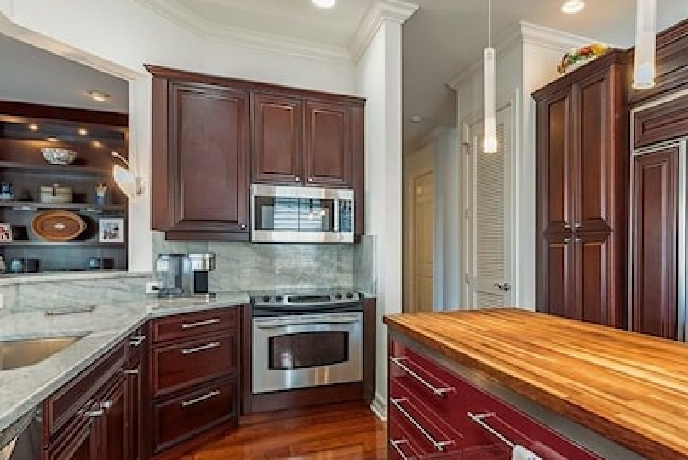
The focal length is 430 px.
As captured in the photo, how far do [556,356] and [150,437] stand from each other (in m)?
2.39

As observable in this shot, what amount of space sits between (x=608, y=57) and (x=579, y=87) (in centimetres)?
27

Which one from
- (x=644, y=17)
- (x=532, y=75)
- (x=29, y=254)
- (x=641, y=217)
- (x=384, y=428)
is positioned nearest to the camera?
(x=644, y=17)

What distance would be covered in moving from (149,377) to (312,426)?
107 centimetres

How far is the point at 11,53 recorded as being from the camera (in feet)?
13.8

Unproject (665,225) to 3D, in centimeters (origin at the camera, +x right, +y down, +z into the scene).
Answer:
(179, -3, 214)

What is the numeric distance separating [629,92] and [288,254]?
113 inches

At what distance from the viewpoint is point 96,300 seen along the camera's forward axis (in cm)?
307

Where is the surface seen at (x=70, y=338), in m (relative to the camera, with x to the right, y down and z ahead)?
(-1.14, 0.48, 2.09)

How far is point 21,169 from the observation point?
5439mm

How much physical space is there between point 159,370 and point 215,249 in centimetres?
130

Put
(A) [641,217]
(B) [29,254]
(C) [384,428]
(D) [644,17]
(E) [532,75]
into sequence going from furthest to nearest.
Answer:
(B) [29,254], (E) [532,75], (C) [384,428], (A) [641,217], (D) [644,17]

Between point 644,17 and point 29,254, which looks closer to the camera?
point 644,17

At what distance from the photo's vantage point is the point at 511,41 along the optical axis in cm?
351

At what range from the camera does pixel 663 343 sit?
4.18ft

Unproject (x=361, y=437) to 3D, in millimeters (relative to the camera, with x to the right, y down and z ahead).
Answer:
(133, 1360, 2777)

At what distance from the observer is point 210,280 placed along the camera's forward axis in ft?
12.3

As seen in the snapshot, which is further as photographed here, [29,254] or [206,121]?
[29,254]

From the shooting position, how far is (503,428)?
1.03 metres

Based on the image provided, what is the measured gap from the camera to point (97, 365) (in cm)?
179

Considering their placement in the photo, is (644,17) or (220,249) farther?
(220,249)

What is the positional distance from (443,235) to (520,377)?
496 centimetres

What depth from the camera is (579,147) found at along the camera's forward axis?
8.98 feet
